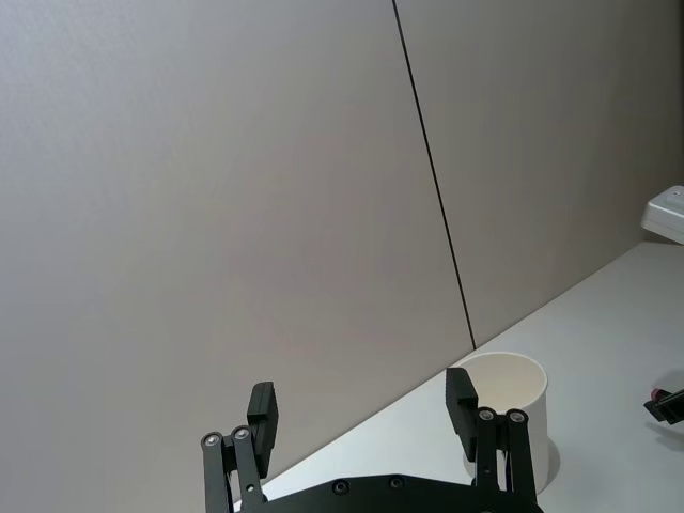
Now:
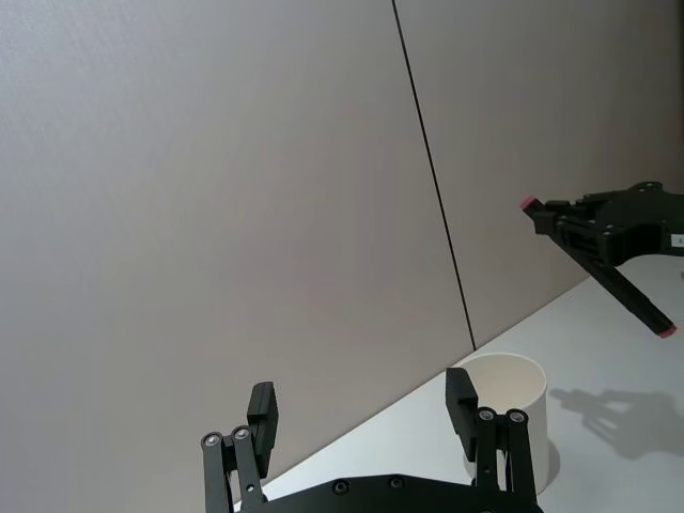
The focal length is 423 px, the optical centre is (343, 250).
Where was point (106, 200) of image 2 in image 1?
[105, 199]
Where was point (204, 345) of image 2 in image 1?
[204, 344]
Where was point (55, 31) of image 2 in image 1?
[53, 29]
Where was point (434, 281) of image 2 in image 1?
[434, 280]
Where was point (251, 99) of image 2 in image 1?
[251, 98]
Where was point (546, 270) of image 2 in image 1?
[546, 269]
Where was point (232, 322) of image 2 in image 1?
[232, 321]
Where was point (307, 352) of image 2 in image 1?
[307, 350]
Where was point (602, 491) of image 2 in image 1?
[602, 489]
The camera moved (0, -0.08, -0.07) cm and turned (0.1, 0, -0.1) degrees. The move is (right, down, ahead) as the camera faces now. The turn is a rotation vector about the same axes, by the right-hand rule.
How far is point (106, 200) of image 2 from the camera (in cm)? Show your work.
Match in image 1: (105, 199)
Lens distortion: small
Corrected for the turn = (105, 199) rotated by (-0.1, 0, 0.1) degrees = (105, 199)
Shift in x = 105 - 106 = -1 px, too small to triangulate
Depth ≈ 38.3 cm
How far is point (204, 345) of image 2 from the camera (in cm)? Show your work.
Match in image 1: (204, 344)
Lens distortion: small
Corrected for the turn = (204, 344) rotated by (-0.1, 0, 0.1) degrees = (204, 345)
Shift in x = 204 - 204 = 0 px, too small to triangulate
Depth ≈ 44.6 cm
